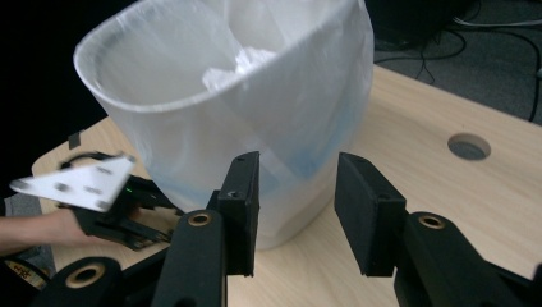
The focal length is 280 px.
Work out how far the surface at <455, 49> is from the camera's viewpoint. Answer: Roughly 155.6 cm.
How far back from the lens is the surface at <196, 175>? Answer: Roughly 19.6 cm.
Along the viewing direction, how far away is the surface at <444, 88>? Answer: Roughly 138.4 cm.
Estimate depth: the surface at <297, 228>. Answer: Roughly 32.5 cm.
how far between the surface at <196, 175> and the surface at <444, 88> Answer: Roughly 154.6 cm.
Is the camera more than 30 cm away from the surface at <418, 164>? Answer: Yes.
